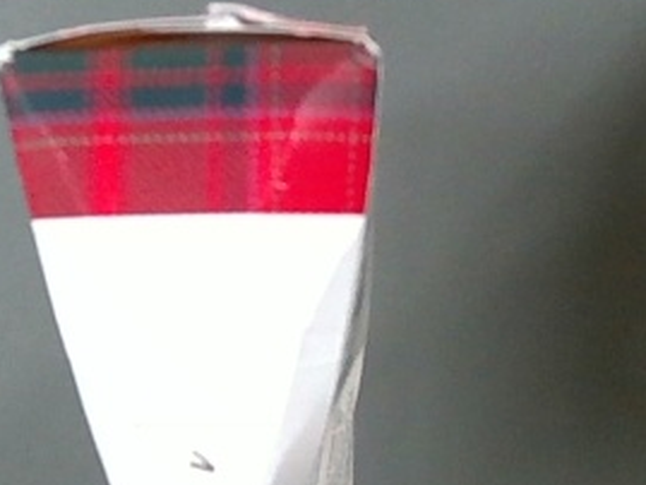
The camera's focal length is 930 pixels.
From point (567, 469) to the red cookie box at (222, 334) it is 41.1 centimeters.
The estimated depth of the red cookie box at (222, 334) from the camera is 12.1 centimeters.
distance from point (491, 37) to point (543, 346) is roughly 15.5 centimeters
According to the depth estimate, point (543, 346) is 47.3 centimeters from the camera.
